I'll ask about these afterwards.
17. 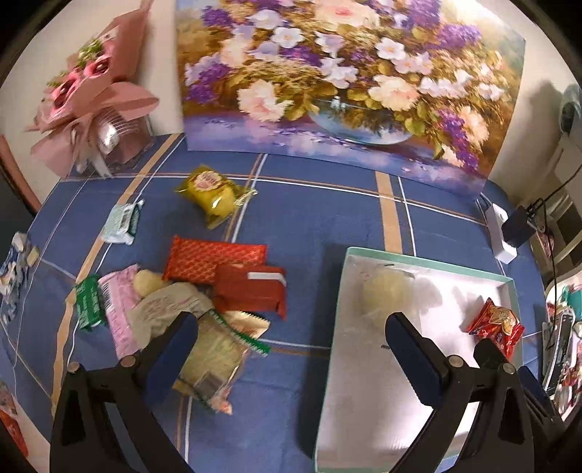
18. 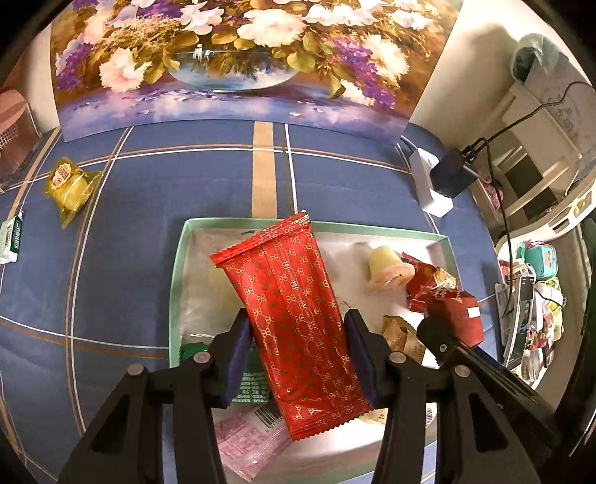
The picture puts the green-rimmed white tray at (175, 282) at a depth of 15.4 cm.
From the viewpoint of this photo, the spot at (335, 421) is 9.5 cm away.
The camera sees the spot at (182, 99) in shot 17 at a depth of 29.7 cm.
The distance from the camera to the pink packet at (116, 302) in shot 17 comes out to 18.5 cm.
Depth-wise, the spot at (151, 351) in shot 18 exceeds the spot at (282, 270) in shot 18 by 3.9 cm.
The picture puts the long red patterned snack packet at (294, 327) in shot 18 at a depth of 10.6 cm.
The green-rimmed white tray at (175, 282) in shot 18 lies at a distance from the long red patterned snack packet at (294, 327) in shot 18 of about 10.3 cm.
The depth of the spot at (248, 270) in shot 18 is 11.3 cm.
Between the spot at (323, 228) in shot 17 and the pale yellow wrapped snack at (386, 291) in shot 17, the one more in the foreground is the pale yellow wrapped snack at (386, 291) in shot 17.
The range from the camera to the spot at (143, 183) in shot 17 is 33.3 cm.
